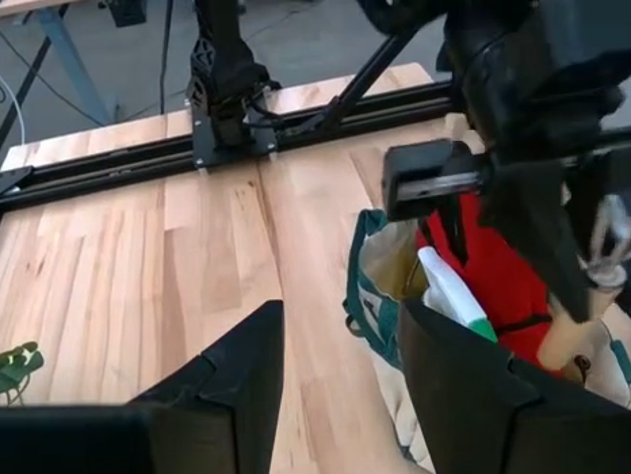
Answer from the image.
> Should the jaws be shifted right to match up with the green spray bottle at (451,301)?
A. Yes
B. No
A
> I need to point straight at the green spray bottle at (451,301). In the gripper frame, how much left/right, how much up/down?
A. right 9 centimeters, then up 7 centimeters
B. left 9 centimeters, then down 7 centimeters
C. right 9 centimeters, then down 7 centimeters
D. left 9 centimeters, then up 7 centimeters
C
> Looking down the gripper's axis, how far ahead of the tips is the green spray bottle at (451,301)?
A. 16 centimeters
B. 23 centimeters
A
